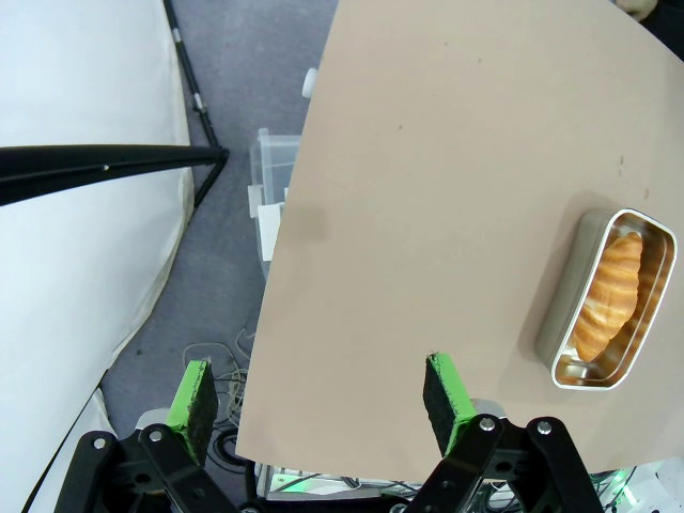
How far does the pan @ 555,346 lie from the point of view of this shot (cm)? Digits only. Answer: 33.6
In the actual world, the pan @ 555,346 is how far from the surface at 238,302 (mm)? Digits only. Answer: 1010
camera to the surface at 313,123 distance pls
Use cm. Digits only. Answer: 30.4
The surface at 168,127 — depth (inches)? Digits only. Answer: 38.2
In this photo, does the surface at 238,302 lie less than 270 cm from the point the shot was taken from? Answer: yes
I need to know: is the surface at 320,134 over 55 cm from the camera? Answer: no
